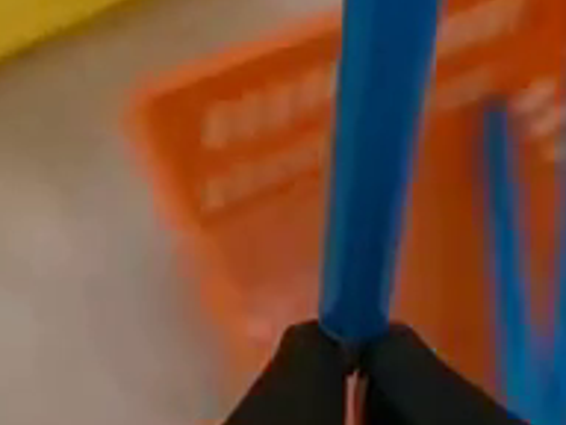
What's the distance from my viewpoint to point column 523, row 116?
Options: 693 mm | 232 mm | 401 mm | 1200 mm
232 mm

How much is the distance from point column 523, row 116 to point column 140, row 178?
Options: 163 mm | 94 mm
94 mm

How far back from the lens is point column 166, row 187?
Options: 163 mm | 276 mm
163 mm

Length of the straight line joining point column 431, row 199 and point column 529, row 340?
Options: 81 mm | 46 mm
46 mm

In this picture, how far from the camera is point column 431, row 199?
Options: 342 mm | 230 mm | 155 mm
230 mm

Work out which of point column 140, row 178 and point column 154, row 146 is closer to the camera.
Options: point column 154, row 146 | point column 140, row 178
point column 154, row 146

Is point column 529, row 340 out past 300 mm from the camera?
Options: No | Yes
No

